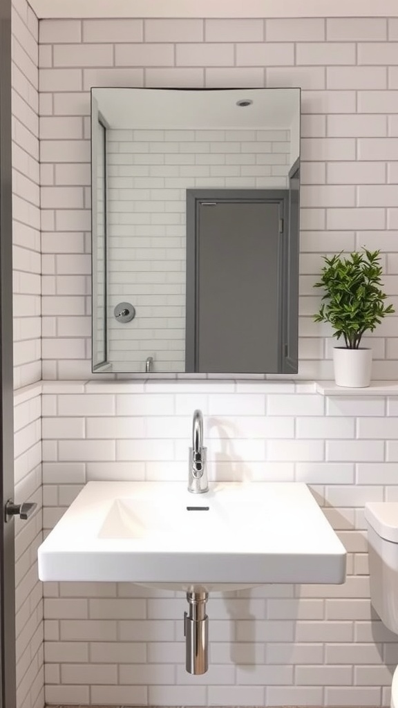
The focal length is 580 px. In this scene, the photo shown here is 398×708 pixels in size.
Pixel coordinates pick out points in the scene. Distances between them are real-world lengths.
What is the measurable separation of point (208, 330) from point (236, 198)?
1.34ft

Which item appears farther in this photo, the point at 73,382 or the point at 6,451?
the point at 73,382

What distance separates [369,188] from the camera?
1.80 meters

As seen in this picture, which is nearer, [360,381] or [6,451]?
[6,451]

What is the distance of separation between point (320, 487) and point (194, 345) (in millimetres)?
588

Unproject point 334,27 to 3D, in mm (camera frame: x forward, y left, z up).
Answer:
(1774, -412, 990)

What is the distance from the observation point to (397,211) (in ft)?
5.91

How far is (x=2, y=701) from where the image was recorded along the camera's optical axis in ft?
4.39

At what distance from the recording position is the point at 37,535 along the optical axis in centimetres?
180

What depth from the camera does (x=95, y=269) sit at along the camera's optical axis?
5.88 feet

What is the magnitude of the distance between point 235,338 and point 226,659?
3.33 feet

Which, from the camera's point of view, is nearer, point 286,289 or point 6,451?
point 6,451

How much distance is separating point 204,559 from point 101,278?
901 millimetres

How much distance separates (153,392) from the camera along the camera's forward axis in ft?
5.92

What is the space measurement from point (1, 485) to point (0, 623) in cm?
31

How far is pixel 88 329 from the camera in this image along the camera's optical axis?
1.85 meters

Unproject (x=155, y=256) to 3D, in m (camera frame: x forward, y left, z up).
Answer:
(1.79, 0.13, 0.30)

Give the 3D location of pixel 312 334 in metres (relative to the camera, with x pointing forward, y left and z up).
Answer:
(1.85, -0.36, 0.06)

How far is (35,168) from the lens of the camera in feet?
5.81

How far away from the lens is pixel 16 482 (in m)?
1.58

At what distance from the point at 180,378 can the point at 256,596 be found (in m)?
0.72
